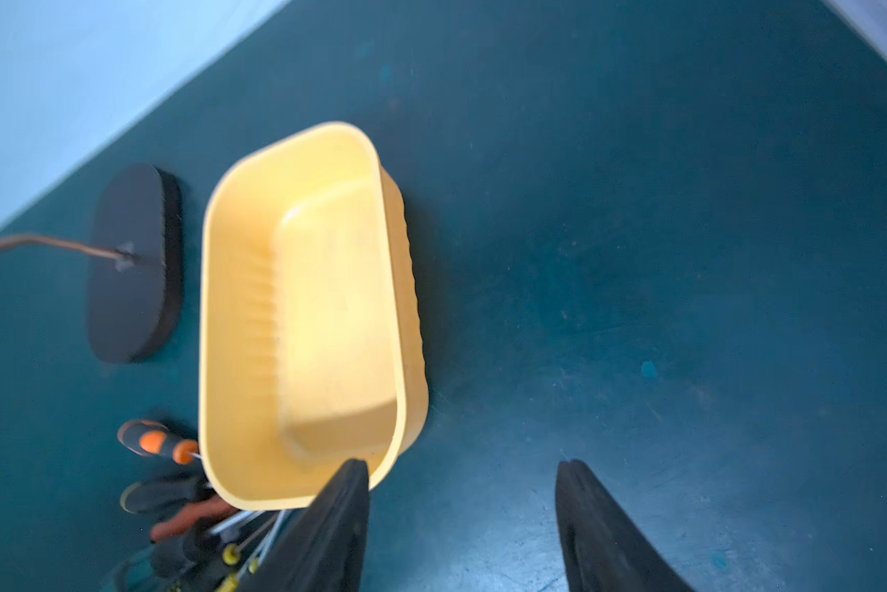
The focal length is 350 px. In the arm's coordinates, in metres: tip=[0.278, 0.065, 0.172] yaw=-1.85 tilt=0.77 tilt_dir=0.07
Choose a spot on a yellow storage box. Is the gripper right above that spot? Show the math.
Yellow storage box: pixel (311, 345)
Where the gripper would land: (522, 421)
Error right in the picture ≈ -0.184 m
Error up in the picture ≈ 0.052 m
Picture right, in the arm's axes = (cos(yaw), sin(yaw)) = (cos(-1.85), sin(-1.85)) = (-0.276, -0.961)
Picture up, in the arm's axes = (-sin(yaw), cos(yaw)) = (0.961, -0.276)
Move = error right × picture right + error up × picture up = -0.184 × (-0.276, -0.961) + 0.052 × (0.961, -0.276) = (0.101, 0.162) m
Target = tip + move = (0.278, 0.065) + (0.101, 0.162) = (0.379, 0.227) m
Length of the move = √(0.101² + 0.162²) = 0.191 m
Lined up (within 0.02 m)? 0.191 ≥ 0.02, so no
